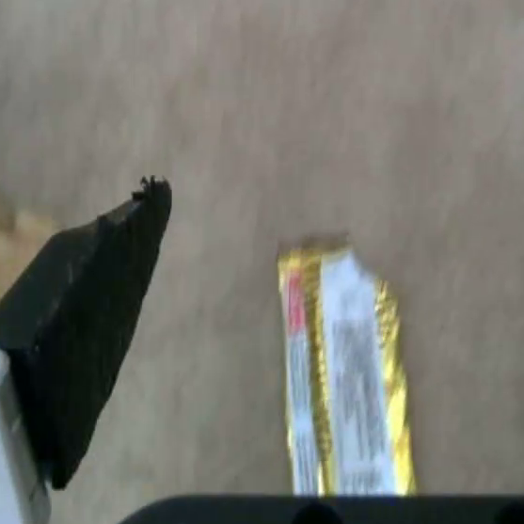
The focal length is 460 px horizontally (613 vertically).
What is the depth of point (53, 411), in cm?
7.2
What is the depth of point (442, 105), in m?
0.323
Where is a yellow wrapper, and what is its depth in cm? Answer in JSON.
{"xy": [345, 382], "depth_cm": 25.8}
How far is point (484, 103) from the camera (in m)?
0.319
